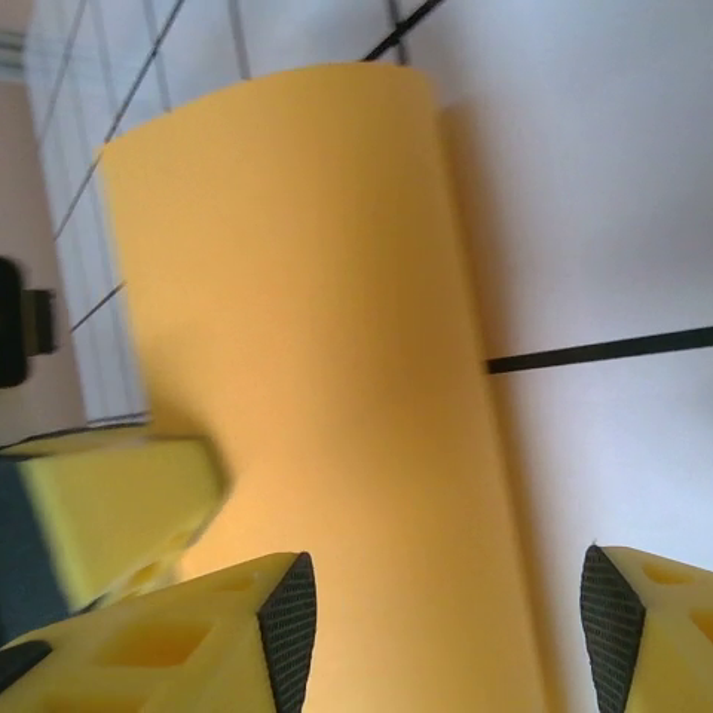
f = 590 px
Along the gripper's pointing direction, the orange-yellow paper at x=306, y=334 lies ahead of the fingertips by two inches.
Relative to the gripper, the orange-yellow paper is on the left.
